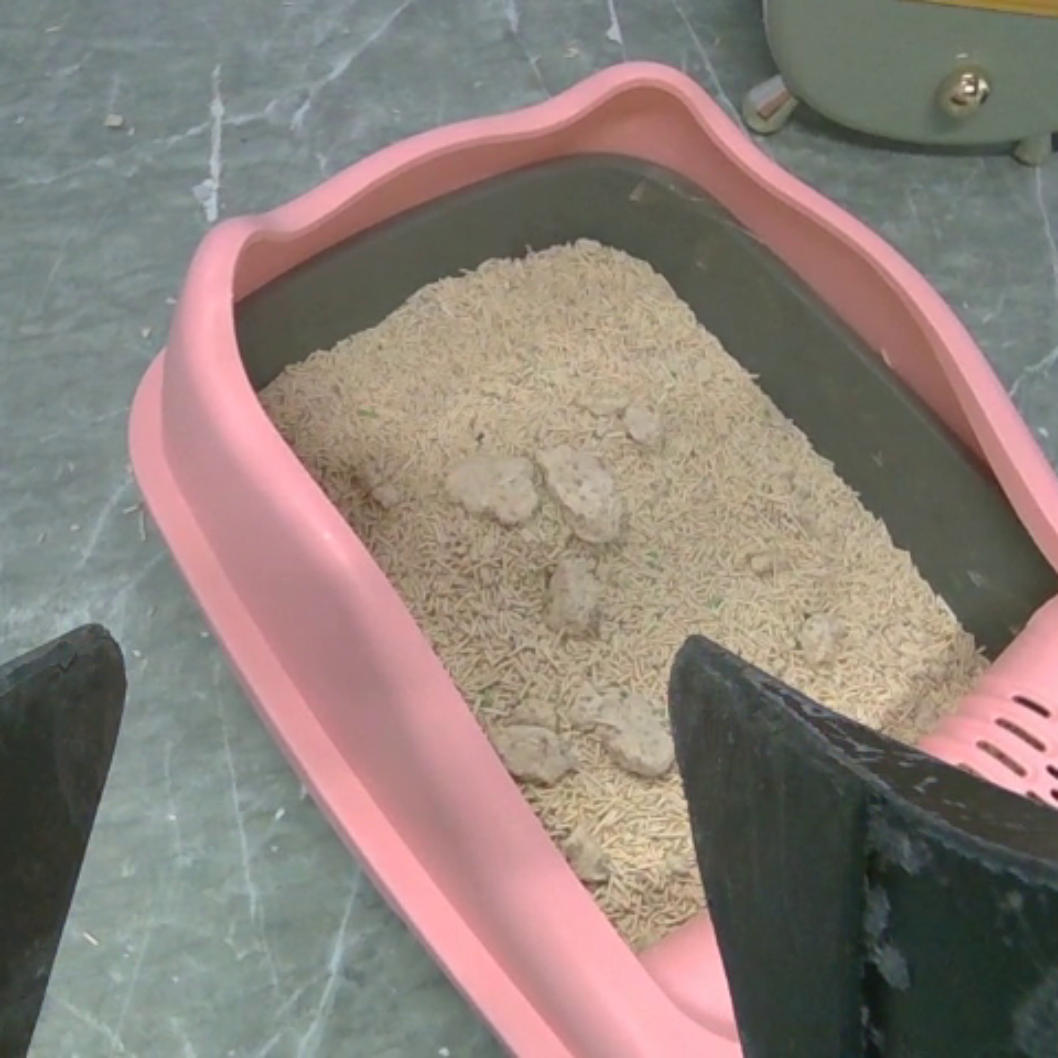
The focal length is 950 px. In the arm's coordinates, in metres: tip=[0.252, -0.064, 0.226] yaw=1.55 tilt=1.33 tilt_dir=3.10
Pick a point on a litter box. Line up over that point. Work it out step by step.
Litter box: pixel (618, 166)
Where the gripper would land: (358, 809)
Error right in the image ≈ 0.097 m
Error up in the image ≈ 0.267 m
Image right, in the arm's axes = (cos(yaw), sin(yaw)) = (cos(1.55), sin(1.55)) = (0.021, 1.000)
Image up, in the arm's axes = (-sin(yaw), cos(yaw)) = (-1.000, 0.021)
Move = error right × image right + error up × image up = 0.097 × (0.021, 1.000) + 0.267 × (-1.000, 0.021) = (-0.265, 0.103) m
New position = tip + move = (0.252, -0.064) + (-0.265, 0.103) = (-0.013, 0.039) m
Length of the move = √((-0.265)² + 0.103²) = 0.284 m
Lined up to begin with (within 0.02 m)? 0.284 ≥ 0.02, so no
